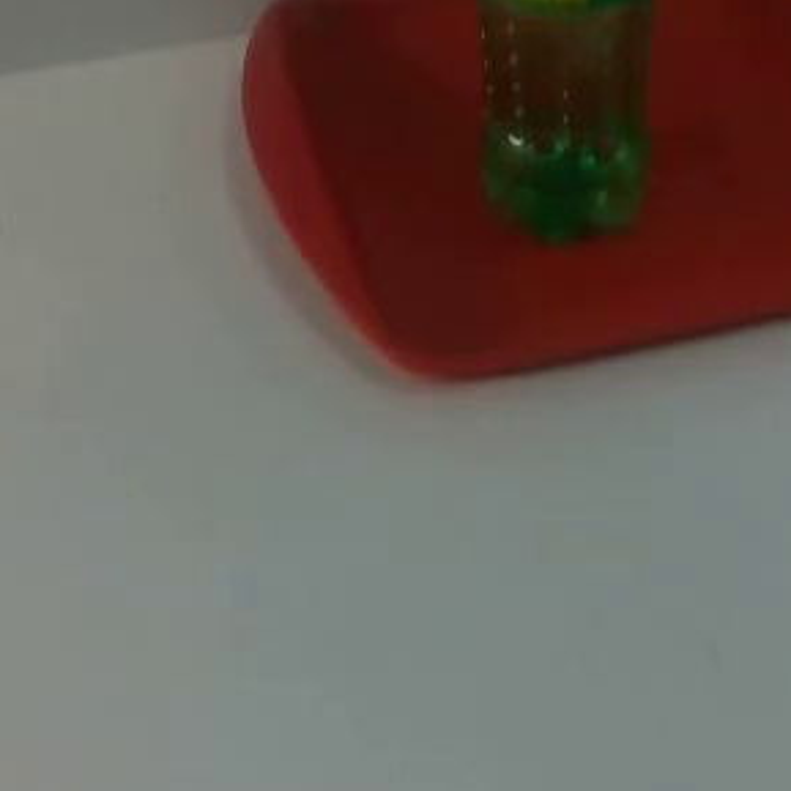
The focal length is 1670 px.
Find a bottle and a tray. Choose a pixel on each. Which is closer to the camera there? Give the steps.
Bottle: at (565, 12), depth ~ 55.2 cm
Tray: at (789, 198), depth ~ 63.7 cm
Compare the depths: 55.2 < 63.7
Answer: bottle
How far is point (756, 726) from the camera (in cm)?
48.7
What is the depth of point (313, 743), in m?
0.487
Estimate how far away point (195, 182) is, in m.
0.660
